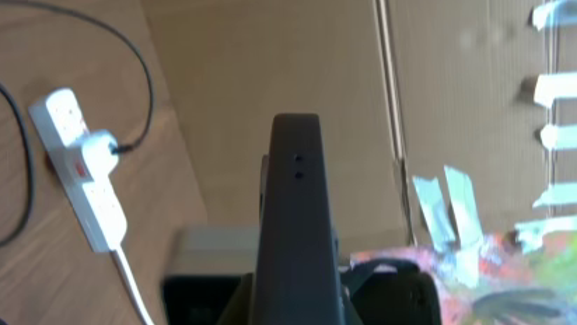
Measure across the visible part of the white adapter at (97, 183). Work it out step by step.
True span: about 20.5 cm
Edge pixels: (55, 91), (122, 236)
Span in the image = sqrt((122 - 55)^2 + (236 - 91)^2) = 160 px
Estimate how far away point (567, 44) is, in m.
0.84
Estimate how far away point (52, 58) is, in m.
0.56
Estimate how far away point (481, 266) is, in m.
1.05
